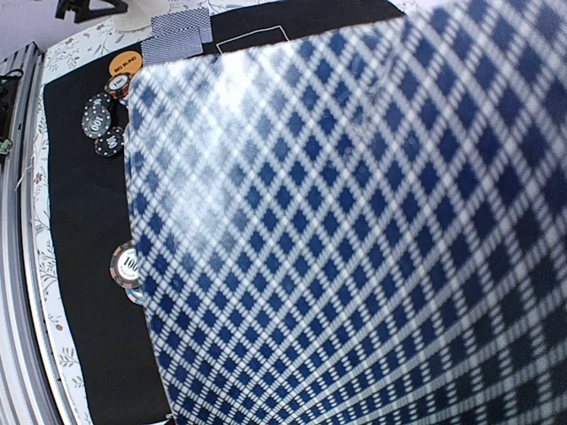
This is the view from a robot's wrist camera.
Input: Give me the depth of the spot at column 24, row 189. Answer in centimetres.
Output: Roughly 27.1 centimetres.
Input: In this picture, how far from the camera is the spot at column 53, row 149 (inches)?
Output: I'd say 11.4 inches.
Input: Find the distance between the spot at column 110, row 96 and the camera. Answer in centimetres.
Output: It's 31.2 centimetres away.
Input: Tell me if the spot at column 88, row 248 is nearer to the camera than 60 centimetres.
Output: Yes.
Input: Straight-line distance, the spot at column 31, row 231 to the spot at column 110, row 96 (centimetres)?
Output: It's about 18.6 centimetres.
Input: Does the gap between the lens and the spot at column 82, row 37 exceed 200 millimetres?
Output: Yes.
